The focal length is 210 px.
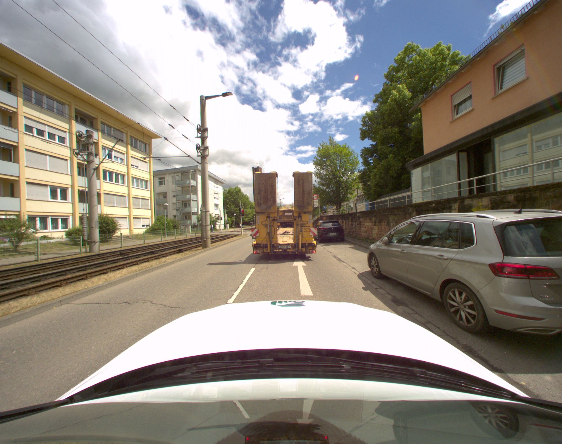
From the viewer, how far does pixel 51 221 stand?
18458mm

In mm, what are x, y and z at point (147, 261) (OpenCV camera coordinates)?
(-6441, 1861, 9841)

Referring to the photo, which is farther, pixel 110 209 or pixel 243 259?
pixel 110 209

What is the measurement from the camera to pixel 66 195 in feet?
65.8

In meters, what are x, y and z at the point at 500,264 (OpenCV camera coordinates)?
(2.51, 0.50, 2.44)

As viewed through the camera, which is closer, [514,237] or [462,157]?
[514,237]

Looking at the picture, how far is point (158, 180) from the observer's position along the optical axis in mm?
48369

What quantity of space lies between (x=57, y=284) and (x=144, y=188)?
28330 mm

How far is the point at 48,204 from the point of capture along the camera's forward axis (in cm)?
1818

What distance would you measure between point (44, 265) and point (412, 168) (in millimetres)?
19775

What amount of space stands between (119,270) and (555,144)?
48.5ft

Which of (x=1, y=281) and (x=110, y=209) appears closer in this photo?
(x=1, y=281)

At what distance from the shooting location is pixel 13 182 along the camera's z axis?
54.2ft

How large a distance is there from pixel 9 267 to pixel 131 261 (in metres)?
5.46

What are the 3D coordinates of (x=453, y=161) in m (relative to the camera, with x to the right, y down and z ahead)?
(7.93, -2.74, 9.87)

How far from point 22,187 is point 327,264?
79.0 feet

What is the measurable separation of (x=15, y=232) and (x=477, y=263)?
21.0 meters

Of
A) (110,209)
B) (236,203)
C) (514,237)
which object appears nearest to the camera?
(514,237)

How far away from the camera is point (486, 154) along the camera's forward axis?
9201 millimetres

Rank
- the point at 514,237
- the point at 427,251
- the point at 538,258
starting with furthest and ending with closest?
1. the point at 427,251
2. the point at 514,237
3. the point at 538,258

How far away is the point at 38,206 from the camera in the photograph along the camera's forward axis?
17.5m

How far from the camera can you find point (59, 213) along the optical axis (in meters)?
19.0

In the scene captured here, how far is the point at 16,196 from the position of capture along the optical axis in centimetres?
1641
